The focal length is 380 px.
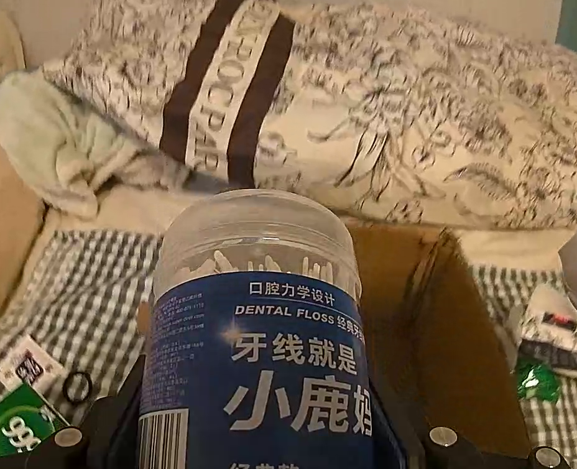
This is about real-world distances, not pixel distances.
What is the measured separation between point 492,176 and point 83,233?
611mm

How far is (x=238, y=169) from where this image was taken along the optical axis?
0.496 m

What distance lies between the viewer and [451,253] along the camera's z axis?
29.7 centimetres

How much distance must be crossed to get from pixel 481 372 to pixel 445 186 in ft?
1.065

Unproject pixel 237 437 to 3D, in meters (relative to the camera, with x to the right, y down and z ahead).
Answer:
(-0.009, 0.037, 0.064)

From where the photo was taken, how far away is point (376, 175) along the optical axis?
0.495m

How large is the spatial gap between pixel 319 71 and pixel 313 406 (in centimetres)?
49.1

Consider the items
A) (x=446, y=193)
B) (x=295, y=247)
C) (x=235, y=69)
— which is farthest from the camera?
(x=446, y=193)

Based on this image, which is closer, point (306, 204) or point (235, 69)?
point (306, 204)

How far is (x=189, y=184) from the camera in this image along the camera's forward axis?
61.5 cm

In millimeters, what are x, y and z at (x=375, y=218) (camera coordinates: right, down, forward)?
(124, -23, 537)

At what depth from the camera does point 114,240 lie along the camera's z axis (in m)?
0.501

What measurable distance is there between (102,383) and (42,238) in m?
0.283

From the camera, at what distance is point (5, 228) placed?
0.432 meters

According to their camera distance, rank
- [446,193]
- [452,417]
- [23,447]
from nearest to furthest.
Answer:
[23,447] → [452,417] → [446,193]

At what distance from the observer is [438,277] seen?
12.43 inches

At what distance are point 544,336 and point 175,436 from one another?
43.3 centimetres

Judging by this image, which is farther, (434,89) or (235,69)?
(434,89)

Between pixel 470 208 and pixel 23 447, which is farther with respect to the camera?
pixel 470 208

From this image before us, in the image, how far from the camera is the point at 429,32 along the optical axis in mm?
627

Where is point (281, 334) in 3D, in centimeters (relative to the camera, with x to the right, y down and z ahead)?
(-0.1, 2.1, 7.7)

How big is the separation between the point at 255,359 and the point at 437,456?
0.147ft

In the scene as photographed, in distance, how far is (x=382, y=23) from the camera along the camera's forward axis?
2.078ft
